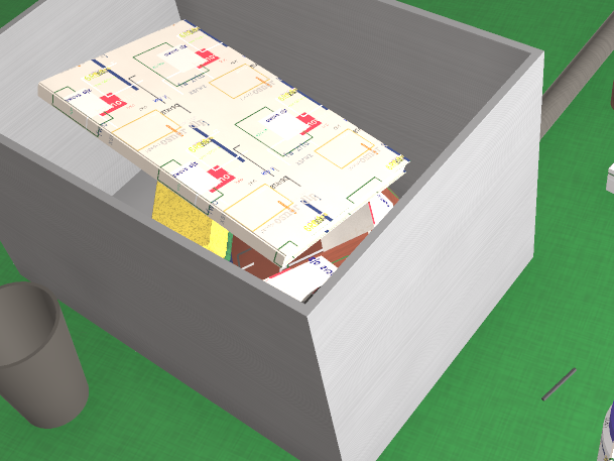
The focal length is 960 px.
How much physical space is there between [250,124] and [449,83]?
15.5cm

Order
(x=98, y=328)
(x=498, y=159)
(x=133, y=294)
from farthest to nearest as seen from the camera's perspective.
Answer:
1. (x=98, y=328)
2. (x=133, y=294)
3. (x=498, y=159)

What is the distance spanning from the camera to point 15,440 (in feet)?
2.512

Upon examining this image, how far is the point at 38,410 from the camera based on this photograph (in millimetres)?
740

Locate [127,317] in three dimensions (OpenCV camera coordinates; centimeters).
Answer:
(-14.1, 6.8, 75.4)

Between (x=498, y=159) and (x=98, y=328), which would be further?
(x=98, y=328)

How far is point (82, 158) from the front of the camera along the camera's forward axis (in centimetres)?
87.6

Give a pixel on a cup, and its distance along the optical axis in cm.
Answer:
[15, 335], 76.3 cm

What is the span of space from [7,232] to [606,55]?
0.588m

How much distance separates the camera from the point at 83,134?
86.5 centimetres

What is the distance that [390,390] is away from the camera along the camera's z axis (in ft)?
2.217

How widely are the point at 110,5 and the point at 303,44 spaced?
0.173m

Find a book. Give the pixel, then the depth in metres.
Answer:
(227, 137), 0.672 metres

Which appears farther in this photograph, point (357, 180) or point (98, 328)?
point (98, 328)

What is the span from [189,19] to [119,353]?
0.316 meters

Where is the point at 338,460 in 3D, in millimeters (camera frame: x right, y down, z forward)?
(22, 159, 662)

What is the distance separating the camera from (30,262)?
0.831m

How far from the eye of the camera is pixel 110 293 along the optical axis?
74.0 centimetres

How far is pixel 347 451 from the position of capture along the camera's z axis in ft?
2.157
